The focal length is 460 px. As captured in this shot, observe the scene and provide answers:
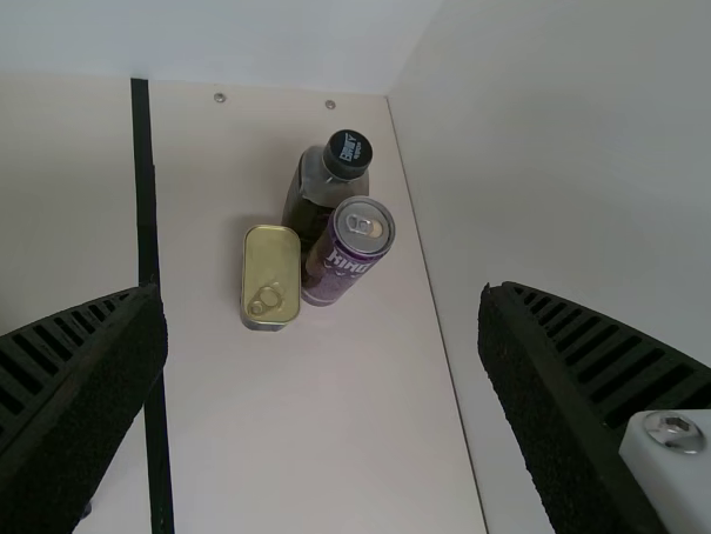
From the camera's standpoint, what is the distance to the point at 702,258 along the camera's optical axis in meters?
0.280

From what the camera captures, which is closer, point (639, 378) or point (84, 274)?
point (639, 378)

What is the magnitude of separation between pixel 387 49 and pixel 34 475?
0.586m

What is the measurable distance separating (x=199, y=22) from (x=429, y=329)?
1.366 ft

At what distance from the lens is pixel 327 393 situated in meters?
0.475

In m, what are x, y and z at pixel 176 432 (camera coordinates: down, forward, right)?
(0.151, 0.419, -0.163)

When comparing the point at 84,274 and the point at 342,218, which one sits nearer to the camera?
the point at 342,218

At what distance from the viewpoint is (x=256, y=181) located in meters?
0.534

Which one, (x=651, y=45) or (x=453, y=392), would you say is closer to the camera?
(x=651, y=45)

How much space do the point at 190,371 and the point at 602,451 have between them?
43.0cm

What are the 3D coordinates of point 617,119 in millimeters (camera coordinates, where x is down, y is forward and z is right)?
(-105, 325, 186)

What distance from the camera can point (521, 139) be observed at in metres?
0.413

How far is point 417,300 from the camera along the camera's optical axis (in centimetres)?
54.9

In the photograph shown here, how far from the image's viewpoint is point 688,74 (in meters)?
0.280

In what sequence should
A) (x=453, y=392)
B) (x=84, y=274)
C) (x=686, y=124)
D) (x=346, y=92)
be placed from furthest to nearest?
(x=346, y=92) > (x=453, y=392) > (x=84, y=274) > (x=686, y=124)

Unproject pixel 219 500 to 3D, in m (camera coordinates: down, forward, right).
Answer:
(0.209, 0.410, -0.122)

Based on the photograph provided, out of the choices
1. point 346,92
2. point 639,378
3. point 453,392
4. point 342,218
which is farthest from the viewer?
point 346,92

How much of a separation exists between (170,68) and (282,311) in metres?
0.317

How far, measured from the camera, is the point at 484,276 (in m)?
0.472

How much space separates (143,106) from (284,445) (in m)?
0.401

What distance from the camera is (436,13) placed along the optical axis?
52.1 cm

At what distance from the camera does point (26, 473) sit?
2.49 inches

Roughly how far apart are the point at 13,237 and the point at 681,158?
1.801 ft
